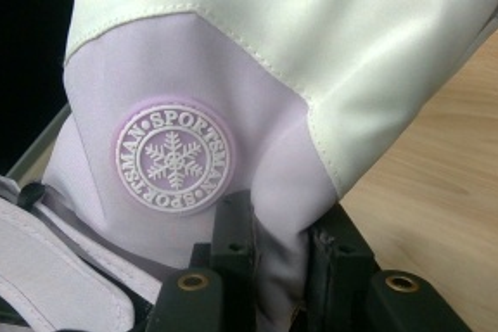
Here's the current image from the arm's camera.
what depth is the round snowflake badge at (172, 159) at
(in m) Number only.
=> 0.087
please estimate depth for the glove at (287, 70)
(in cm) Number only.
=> 7.8
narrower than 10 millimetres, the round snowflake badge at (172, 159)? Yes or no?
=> no
